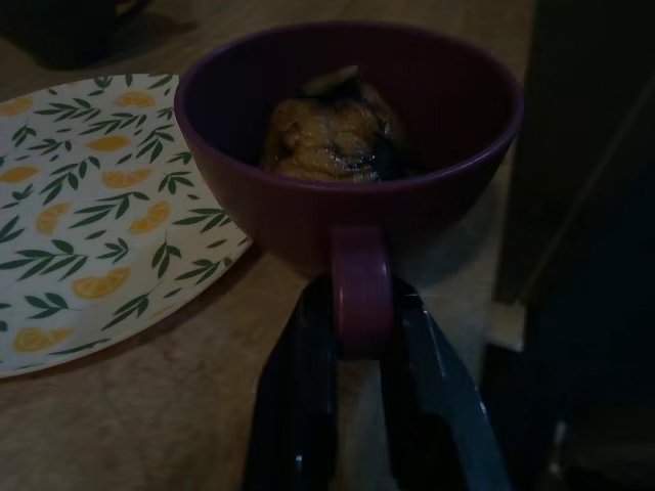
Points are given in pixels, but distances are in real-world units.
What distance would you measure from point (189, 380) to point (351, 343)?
3.05 inches

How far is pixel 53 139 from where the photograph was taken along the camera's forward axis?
22.8 cm

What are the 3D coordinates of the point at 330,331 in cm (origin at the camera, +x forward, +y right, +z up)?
(8.0, 0.0, -1.7)

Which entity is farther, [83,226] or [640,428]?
[83,226]

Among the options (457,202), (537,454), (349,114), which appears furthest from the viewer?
(349,114)

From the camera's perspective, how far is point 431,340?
0.252 feet

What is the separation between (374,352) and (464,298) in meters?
0.08

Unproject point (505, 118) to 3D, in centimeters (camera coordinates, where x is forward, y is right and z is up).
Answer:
(12.0, 5.0, 3.6)

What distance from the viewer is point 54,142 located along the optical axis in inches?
8.91

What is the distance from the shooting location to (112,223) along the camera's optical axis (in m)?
0.18

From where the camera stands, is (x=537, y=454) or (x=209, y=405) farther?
(x=209, y=405)

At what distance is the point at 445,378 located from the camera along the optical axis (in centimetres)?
7.0

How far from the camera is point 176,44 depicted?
0.31 metres

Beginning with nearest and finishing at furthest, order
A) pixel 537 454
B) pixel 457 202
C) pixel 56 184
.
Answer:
pixel 537 454, pixel 457 202, pixel 56 184

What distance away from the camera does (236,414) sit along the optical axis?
0.13 meters

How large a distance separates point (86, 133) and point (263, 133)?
0.13 meters

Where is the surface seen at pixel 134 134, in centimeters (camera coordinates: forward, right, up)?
(23.0, -10.8, 6.0)

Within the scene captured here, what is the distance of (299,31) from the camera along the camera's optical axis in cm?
15.2

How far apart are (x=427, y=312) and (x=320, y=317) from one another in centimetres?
2.1

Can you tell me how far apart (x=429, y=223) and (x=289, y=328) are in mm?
46

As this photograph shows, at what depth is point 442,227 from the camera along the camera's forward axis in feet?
0.37

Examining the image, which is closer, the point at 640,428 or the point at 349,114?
the point at 640,428

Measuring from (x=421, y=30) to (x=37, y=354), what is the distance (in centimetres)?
17.4
